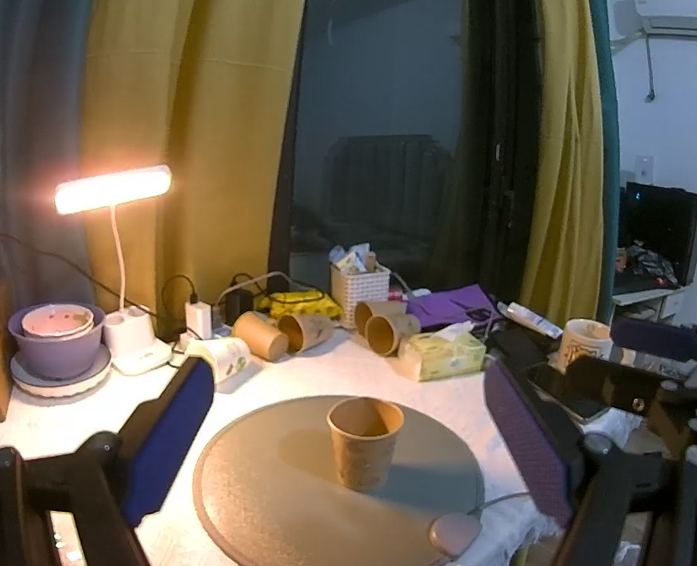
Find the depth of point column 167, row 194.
About 0.590m.
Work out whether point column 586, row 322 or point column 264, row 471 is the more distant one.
Point column 586, row 322.
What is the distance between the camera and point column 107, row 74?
About 0.418m.
